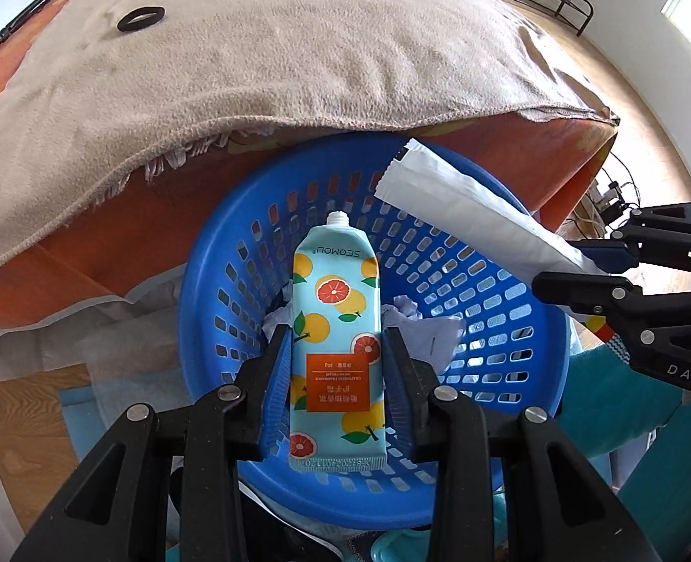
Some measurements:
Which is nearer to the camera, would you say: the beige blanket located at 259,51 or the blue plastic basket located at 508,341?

the beige blanket

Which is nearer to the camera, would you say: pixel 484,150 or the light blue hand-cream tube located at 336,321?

the light blue hand-cream tube located at 336,321

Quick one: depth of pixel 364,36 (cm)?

15.3 centimetres

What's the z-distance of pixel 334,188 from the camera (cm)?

22.6 centimetres

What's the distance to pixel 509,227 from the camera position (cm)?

12.8 centimetres

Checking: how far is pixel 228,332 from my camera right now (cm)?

19.7 centimetres

